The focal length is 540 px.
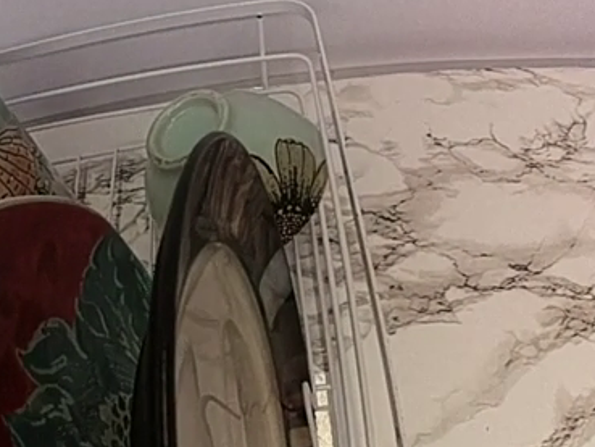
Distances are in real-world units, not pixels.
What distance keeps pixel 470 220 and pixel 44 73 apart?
1.161 ft

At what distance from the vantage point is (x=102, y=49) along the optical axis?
0.406m

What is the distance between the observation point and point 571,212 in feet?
1.214

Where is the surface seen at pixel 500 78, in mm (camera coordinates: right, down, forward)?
(177, -128, 445)

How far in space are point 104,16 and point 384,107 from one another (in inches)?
9.04

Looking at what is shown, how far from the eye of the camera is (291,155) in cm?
29.4

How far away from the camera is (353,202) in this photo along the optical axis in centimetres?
35.3

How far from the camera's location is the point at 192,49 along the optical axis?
424 millimetres

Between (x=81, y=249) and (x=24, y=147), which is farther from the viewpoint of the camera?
(x=24, y=147)

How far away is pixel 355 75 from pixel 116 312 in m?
0.299

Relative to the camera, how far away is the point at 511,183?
1.262 feet

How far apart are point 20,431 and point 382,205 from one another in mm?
280

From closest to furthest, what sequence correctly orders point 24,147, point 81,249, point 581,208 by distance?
point 81,249
point 24,147
point 581,208

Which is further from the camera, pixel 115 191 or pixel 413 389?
pixel 115 191

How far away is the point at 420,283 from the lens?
13.51 inches

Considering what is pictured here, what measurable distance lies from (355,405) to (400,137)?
0.673 ft

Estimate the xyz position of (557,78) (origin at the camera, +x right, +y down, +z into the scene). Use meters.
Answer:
(0.235, -0.134, 0.447)

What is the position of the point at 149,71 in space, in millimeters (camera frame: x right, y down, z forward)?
(-121, -128, 430)

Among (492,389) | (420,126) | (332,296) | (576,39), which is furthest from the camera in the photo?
(576,39)

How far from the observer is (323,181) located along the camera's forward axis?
1.007 feet

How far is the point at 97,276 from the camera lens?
218 mm

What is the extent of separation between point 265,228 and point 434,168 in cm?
20.4

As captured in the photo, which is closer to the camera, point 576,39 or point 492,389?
point 492,389
